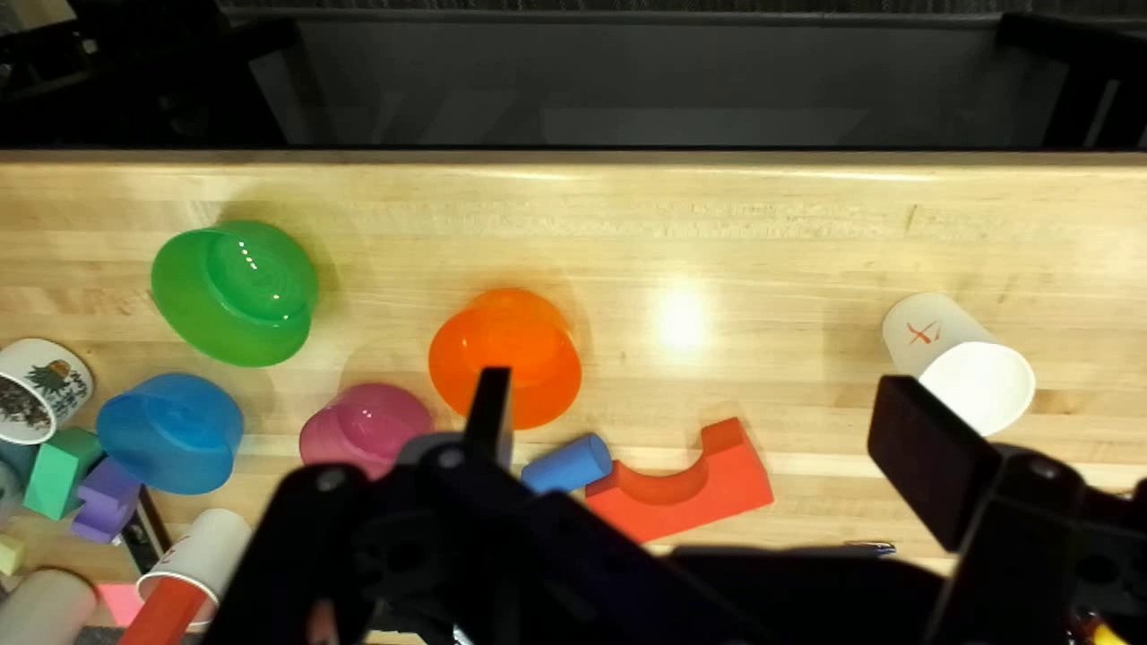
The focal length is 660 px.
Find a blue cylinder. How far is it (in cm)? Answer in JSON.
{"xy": [568, 463], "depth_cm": 56.9}
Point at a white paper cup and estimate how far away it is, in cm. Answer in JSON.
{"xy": [928, 327], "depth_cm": 45.6}
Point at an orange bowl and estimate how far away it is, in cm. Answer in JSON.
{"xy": [505, 353], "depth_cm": 54.4}
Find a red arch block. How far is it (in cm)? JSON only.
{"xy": [694, 497], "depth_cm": 57.2}
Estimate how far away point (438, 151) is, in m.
0.489
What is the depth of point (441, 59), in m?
1.358
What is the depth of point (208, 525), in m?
0.668
